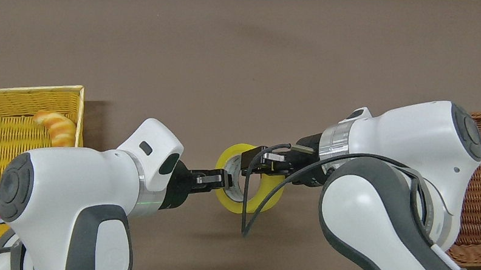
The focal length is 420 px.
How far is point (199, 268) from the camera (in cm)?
85.1
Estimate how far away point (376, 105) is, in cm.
89.9
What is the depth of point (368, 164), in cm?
41.6
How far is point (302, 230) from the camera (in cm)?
85.6
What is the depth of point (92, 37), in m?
0.916
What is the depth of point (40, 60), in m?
0.902
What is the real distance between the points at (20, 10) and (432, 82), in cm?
92.2
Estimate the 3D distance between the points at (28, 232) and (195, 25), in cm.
63.3
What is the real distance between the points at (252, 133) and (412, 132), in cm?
46.4
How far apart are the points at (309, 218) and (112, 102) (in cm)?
48.7
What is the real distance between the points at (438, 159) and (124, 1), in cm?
76.5
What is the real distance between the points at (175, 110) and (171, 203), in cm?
35.6
